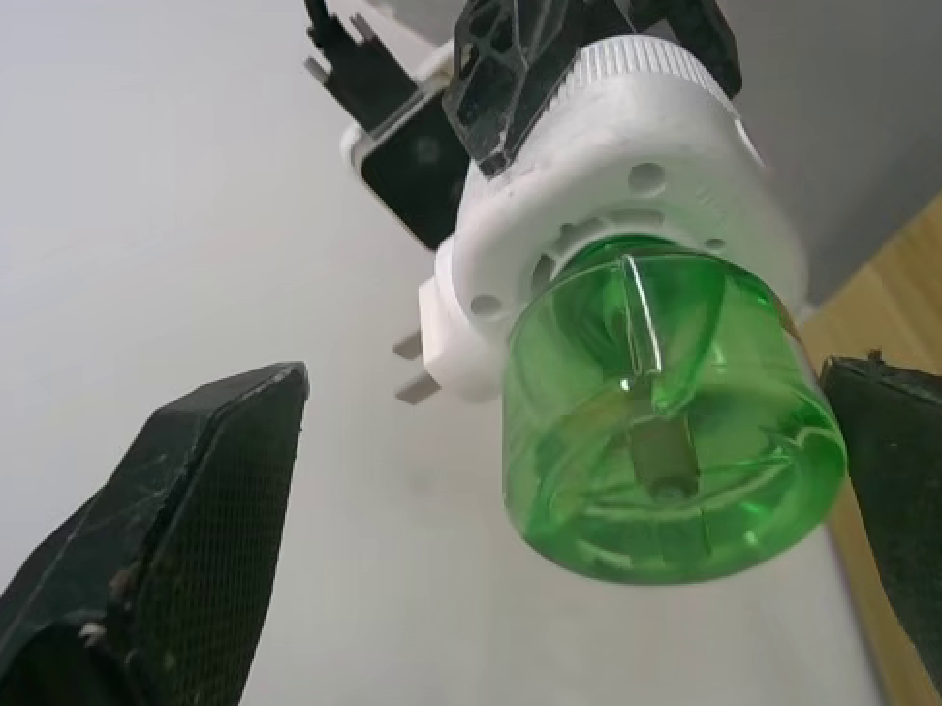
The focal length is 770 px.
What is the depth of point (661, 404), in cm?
9.3
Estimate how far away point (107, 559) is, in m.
0.060
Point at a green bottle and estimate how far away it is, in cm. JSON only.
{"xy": [675, 452], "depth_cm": 9.6}
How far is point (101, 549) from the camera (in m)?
0.061
